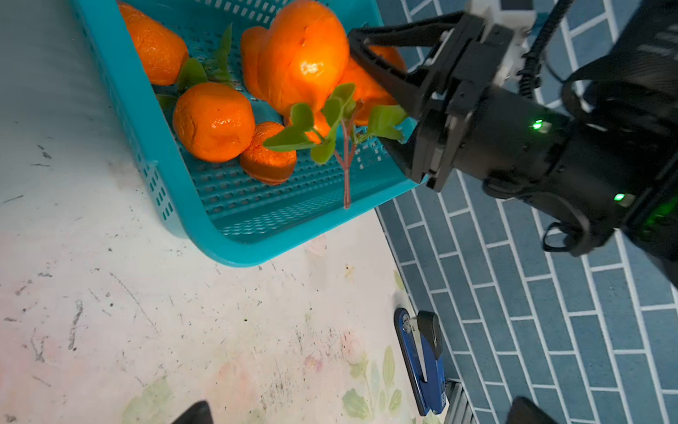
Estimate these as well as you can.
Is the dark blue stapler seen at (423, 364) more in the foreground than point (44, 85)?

No

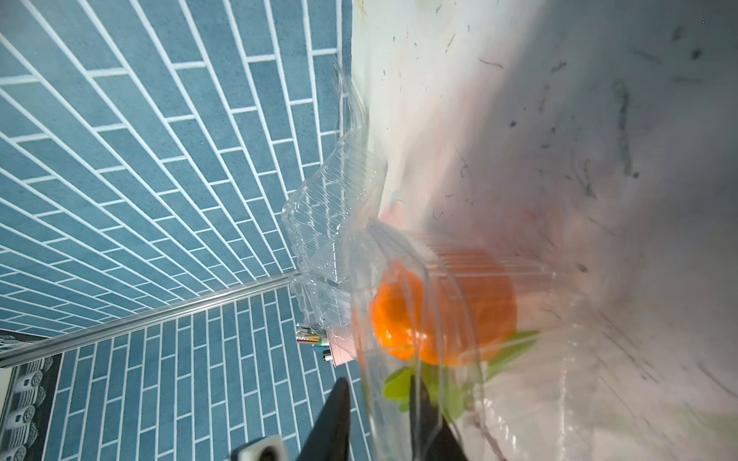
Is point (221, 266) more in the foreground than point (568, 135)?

No

